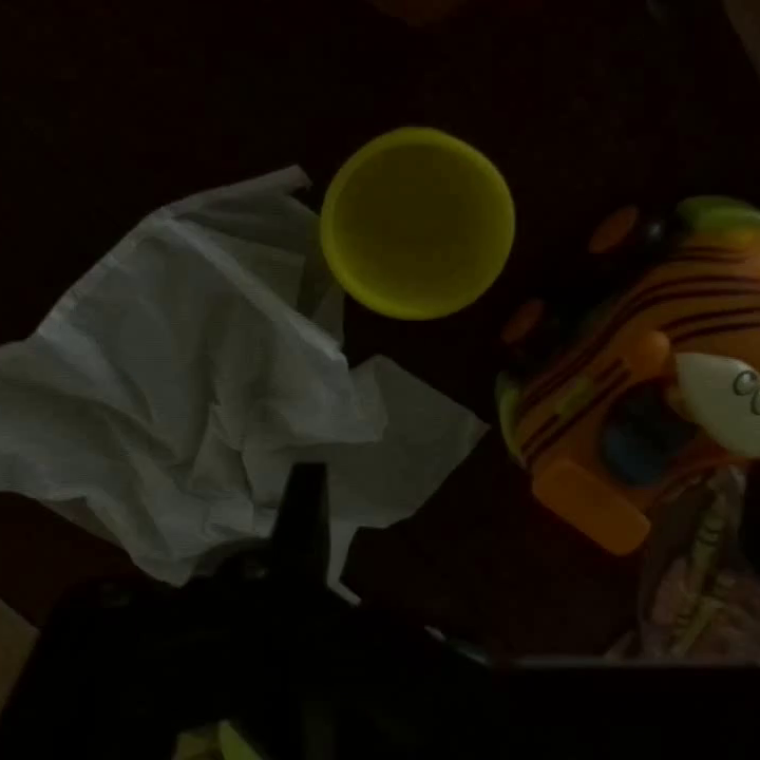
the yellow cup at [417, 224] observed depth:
0.260 metres.
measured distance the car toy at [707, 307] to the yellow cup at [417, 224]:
0.096 metres.
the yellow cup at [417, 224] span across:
0.059 metres.
